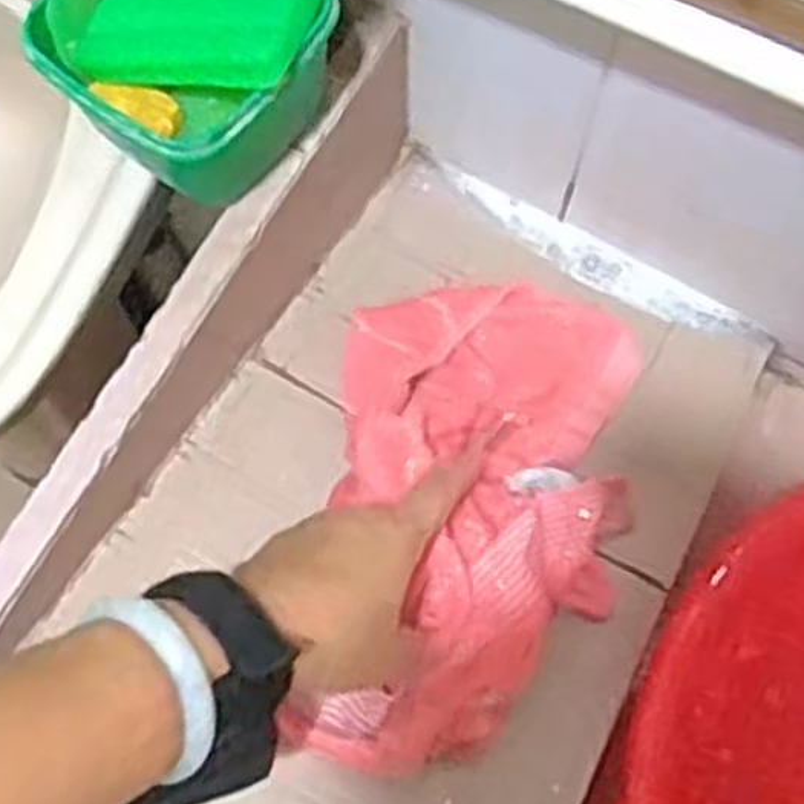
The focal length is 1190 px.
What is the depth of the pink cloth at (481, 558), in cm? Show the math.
Opposite edges: (494, 283), (411, 772)
Real size ≈ 25.0 cm
Size in pixels = sqrt((494 - 411)^2 + (772 - 283)^2) = 496 px
Depth = focal length * real size / size in pixels = 1190 * 25.0 / 496 = 60.0 cm
